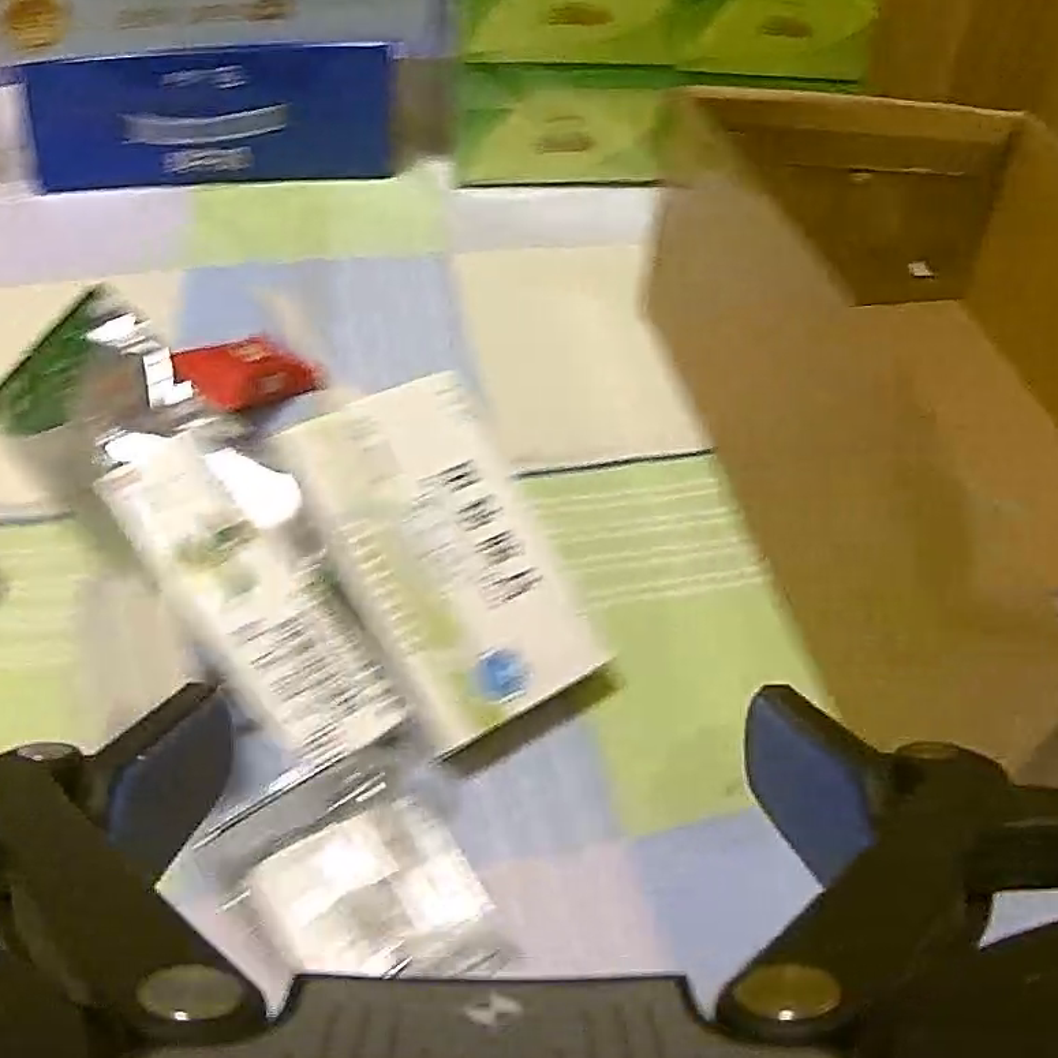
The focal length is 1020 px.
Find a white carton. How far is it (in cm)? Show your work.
Position in the image: (453, 567)
Edges: (354, 399), (527, 711)
Size in pixels = √((527 − 354)² + (711 − 399)²) = 357 px
True size ≈ 12.3 cm
Distance = focal length × true size / size in pixels = 1020 × 12.3 / 357 = 35.1 cm
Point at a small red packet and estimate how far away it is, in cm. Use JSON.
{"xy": [249, 372], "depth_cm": 43.3}
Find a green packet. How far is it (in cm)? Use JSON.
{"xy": [51, 376], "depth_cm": 41.1}
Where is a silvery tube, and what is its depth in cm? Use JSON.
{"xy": [260, 489], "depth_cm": 37.0}
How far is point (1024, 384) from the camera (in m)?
0.52
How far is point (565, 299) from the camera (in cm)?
54.4
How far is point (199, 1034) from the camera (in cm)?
5.7
